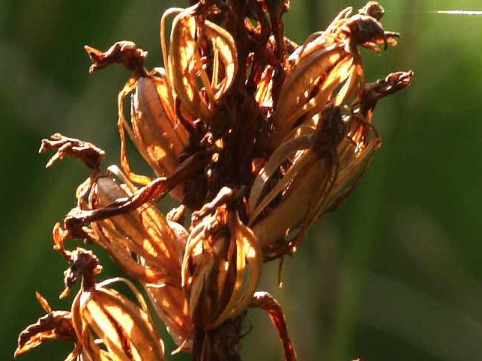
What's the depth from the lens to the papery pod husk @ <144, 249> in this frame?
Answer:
Somewhere near 13.1 centimetres.
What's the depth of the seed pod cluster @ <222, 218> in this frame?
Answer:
Somewhere near 12.4 centimetres.
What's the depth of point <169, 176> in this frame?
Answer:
Somewhere near 12.9 centimetres.
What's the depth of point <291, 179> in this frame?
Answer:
Somewhere near 12.8 centimetres.
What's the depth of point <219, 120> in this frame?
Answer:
Somewhere near 12.7 centimetres.
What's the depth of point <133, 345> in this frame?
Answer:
Somewhere near 13.0 centimetres.
